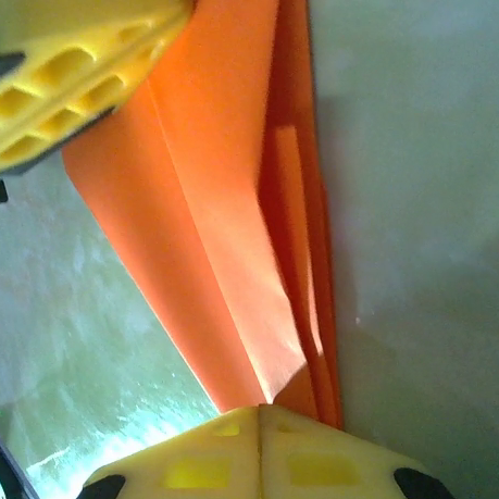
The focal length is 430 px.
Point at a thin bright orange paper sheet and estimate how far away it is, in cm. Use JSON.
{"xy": [199, 178], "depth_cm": 9.0}
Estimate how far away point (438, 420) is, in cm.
6.6
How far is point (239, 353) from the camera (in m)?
0.096
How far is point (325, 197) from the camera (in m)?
0.073
